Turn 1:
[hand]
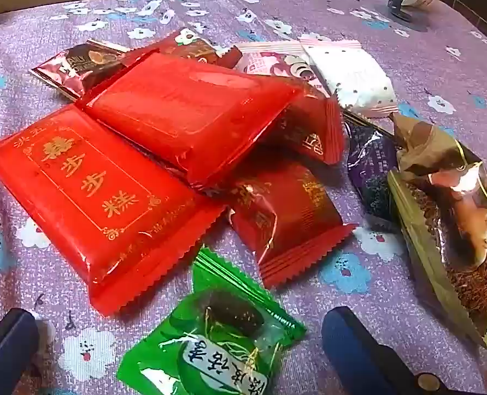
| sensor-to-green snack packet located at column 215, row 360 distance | 0.09m |
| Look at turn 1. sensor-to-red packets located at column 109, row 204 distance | 0.12m |
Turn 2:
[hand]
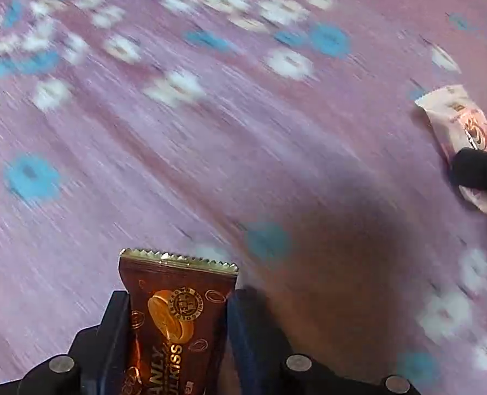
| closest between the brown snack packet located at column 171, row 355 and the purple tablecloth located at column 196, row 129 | the brown snack packet |
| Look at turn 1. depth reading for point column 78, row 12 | 0.27m |
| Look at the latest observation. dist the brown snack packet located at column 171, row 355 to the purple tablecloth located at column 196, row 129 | 0.10m |
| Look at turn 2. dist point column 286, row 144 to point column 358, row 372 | 0.10m |
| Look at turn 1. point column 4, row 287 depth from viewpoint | 0.10m |
